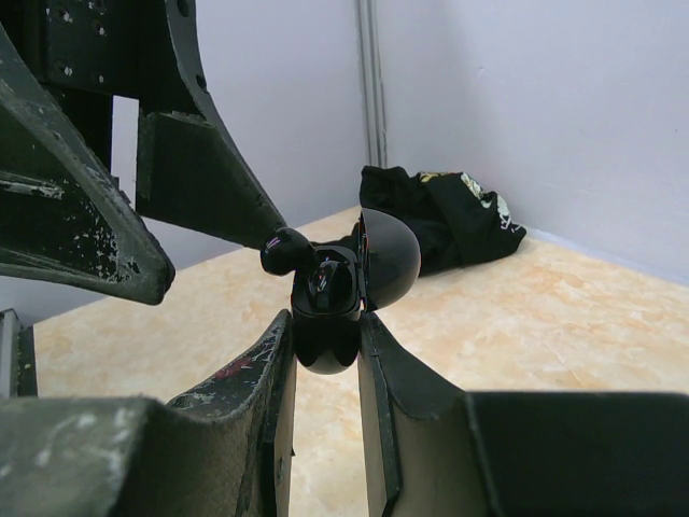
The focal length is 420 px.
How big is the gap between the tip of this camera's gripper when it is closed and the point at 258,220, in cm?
5.5

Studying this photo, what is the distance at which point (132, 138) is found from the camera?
2.200 ft

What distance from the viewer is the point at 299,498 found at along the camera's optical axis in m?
0.337

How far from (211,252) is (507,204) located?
0.547 m

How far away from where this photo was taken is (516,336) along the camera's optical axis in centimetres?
48.1

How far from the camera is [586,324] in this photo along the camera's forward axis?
1.597 feet

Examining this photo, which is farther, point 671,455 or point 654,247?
point 654,247

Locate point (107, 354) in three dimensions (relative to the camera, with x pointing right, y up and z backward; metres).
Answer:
(-0.301, -0.118, -0.530)

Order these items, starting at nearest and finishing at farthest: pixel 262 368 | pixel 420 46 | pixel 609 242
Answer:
pixel 262 368 → pixel 609 242 → pixel 420 46

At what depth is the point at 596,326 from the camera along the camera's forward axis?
0.481m

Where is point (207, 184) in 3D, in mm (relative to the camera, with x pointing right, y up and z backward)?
(-58, 33, -177)

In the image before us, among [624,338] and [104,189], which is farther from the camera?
[624,338]

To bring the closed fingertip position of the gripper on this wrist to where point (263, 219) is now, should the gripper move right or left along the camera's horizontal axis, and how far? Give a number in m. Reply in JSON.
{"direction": "left", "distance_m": 0.030}

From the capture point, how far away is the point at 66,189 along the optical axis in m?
0.105

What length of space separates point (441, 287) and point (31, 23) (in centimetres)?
52.1

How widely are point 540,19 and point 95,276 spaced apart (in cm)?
67.1

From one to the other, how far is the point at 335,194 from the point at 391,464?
0.883 metres

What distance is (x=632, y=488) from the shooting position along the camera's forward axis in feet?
0.096

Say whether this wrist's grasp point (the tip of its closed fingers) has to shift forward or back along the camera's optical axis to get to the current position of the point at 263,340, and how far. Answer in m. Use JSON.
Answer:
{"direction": "back", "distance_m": 0.034}

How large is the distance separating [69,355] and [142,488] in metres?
0.611

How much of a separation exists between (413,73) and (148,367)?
27.07 inches

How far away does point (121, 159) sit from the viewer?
2.203 ft

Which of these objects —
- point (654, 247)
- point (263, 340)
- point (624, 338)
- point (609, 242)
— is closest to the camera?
point (263, 340)

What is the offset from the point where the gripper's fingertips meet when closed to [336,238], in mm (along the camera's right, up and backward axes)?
(-11, 62, -615)

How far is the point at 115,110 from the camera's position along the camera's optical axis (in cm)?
64.5

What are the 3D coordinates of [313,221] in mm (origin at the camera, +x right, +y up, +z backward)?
(-66, 88, -921)
